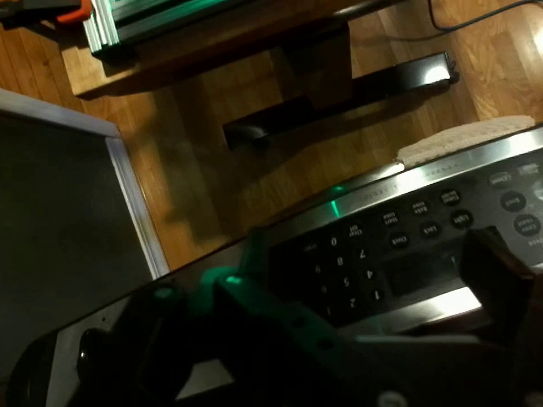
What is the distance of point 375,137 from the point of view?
1.194m

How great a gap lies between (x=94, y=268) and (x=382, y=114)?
868 mm

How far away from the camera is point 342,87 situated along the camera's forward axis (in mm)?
923

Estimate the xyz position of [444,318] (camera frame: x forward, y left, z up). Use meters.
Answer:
(0.297, -0.125, -0.084)

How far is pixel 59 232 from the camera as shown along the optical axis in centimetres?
94.1

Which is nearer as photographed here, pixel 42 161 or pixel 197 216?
pixel 42 161

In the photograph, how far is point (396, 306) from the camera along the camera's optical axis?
1.022 feet

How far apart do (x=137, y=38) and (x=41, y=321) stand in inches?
23.40

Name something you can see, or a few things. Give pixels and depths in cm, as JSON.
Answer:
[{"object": "number buttons", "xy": [353, 276], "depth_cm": 33.4}, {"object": "panel", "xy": [418, 276], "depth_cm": 31.6}]

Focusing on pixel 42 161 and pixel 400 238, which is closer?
pixel 400 238

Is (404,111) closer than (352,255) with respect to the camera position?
No

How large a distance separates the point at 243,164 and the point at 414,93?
541 mm

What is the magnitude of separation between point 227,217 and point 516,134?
101.1cm

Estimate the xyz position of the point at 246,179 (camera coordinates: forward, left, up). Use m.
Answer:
(1.273, 0.075, 0.073)

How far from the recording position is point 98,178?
1164mm

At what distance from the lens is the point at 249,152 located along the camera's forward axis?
49.98 inches

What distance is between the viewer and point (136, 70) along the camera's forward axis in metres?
0.509

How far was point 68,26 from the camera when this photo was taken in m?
0.498
